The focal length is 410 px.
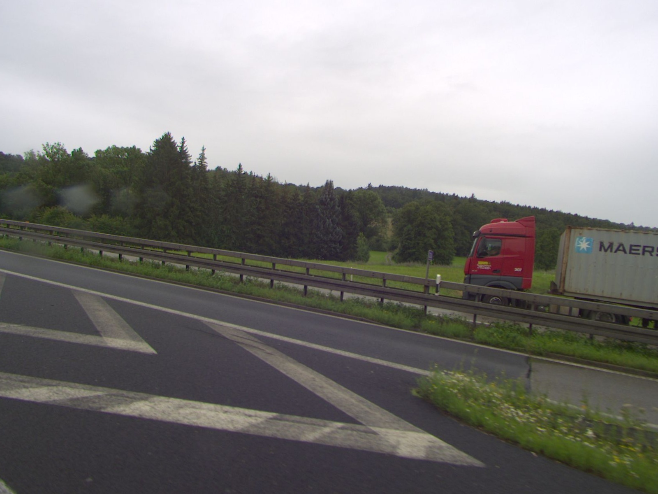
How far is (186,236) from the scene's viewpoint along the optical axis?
70088 mm

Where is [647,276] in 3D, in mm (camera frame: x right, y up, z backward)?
(11239, -1007, -14570)

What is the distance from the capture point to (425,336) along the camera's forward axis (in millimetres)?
9459

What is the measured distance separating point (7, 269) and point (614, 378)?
15300 mm

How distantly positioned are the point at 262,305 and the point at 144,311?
3648 millimetres

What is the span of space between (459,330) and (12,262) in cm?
1455

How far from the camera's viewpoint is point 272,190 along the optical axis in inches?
3075

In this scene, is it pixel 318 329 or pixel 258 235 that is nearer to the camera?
pixel 318 329

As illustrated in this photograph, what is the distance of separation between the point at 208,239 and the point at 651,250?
66.3 meters

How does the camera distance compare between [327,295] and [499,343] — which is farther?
[327,295]

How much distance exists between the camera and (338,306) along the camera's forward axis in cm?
1173

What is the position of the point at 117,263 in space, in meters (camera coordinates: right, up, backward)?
(-8.32, -0.62, -15.79)

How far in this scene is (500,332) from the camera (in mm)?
9884

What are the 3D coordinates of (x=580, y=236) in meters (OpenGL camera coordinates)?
(9.67, 0.37, -15.82)

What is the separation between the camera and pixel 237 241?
243 ft

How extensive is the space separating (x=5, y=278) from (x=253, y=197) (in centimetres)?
6603

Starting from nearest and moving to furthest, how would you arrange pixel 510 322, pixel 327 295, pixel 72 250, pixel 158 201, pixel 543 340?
pixel 543 340
pixel 510 322
pixel 327 295
pixel 72 250
pixel 158 201

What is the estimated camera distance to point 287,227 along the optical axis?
3124 inches

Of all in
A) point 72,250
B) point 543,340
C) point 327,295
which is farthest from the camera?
point 72,250

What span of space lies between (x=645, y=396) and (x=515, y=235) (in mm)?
10441

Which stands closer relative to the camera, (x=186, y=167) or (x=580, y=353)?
(x=580, y=353)

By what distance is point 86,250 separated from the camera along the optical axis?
58.6 ft

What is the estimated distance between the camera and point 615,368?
28.2 feet
